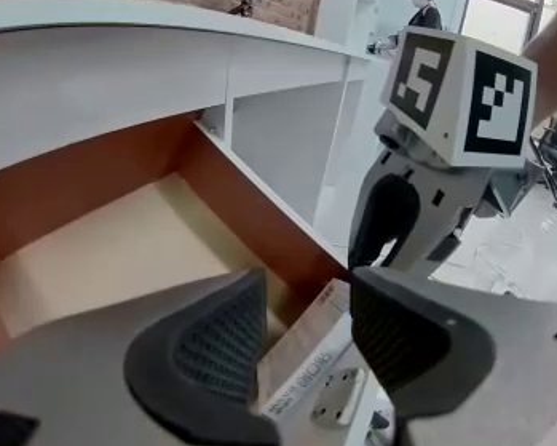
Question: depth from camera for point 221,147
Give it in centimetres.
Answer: Around 26.4 centimetres.

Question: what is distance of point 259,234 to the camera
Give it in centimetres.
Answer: The camera is 30.1 centimetres from point 259,234.

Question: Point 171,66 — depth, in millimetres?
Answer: Estimated at 167 millimetres.

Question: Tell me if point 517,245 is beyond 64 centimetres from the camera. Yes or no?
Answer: yes

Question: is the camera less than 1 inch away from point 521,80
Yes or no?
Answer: no

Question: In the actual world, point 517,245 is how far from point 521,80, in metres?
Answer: Somewhere around 1.569 metres.

